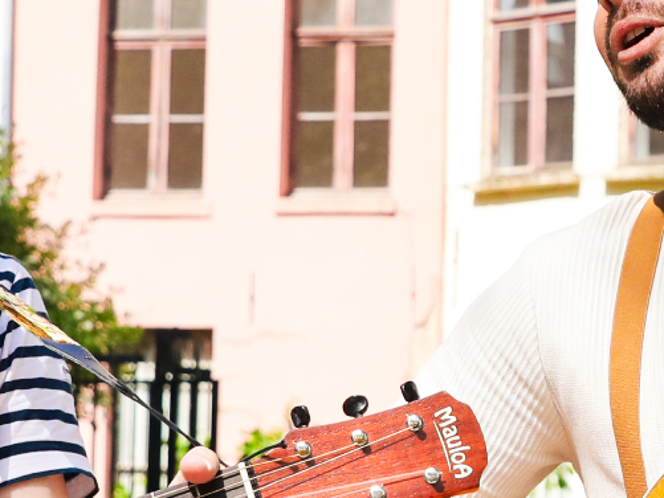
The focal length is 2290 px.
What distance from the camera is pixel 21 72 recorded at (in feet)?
66.5

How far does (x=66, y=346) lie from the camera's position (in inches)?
108

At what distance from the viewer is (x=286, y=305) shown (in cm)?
1955

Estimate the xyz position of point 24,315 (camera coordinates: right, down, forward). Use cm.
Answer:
(-36, 8, 273)

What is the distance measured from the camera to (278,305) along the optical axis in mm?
19589

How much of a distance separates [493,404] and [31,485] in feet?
2.06

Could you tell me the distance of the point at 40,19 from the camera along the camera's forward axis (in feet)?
66.7

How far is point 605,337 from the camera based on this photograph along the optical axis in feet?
9.40

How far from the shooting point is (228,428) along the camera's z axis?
1973 centimetres

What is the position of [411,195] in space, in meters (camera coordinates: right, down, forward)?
(0.68, -0.45, 19.34)

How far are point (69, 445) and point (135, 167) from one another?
690 inches

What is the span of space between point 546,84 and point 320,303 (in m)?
2.69

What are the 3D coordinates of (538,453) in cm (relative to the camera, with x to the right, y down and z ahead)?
(28, 27, 304)

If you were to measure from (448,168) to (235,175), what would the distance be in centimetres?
188

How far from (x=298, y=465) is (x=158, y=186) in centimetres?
1764

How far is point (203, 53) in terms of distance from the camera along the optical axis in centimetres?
2022

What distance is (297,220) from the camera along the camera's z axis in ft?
64.2
